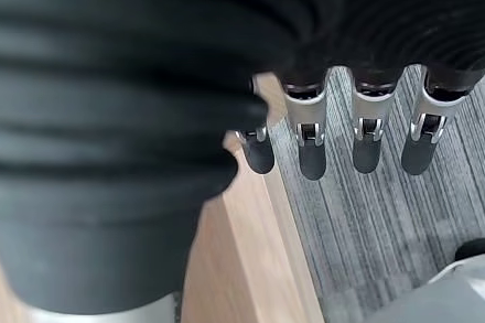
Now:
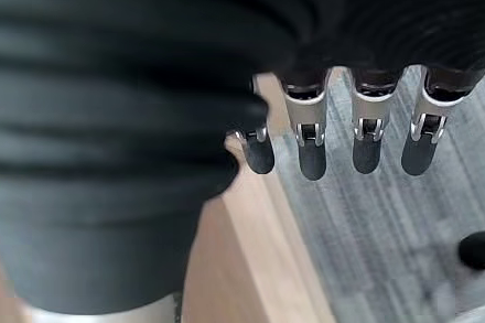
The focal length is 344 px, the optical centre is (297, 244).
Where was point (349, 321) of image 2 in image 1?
[338, 316]
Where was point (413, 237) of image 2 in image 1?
[411, 236]
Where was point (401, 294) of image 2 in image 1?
[393, 294]
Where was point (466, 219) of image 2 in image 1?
[467, 223]
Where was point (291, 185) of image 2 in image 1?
[290, 172]
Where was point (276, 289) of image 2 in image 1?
[265, 278]
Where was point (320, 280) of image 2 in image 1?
[311, 272]
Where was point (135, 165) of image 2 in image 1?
on the gripper
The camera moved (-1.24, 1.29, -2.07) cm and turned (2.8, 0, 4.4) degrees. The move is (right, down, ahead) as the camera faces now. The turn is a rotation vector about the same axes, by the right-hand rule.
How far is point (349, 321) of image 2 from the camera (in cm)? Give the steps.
In image 1: (338, 316)
Lens distortion: small
Corrected for the turn = (338, 316) rotated by (-2.8, 0, -4.4) degrees = (345, 330)
Shift in y = 330 - 321 = 9 px, too small to triangulate
Estimated depth ≈ 69.3 cm
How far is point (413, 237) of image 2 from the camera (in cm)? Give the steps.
In image 1: (411, 236)
Lens distortion: small
Corrected for the turn = (411, 236) rotated by (-2.8, 0, -4.4) degrees = (411, 244)
Shift in y = 244 - 237 = 7 px, too small to triangulate
Estimated depth ≈ 62.7 cm
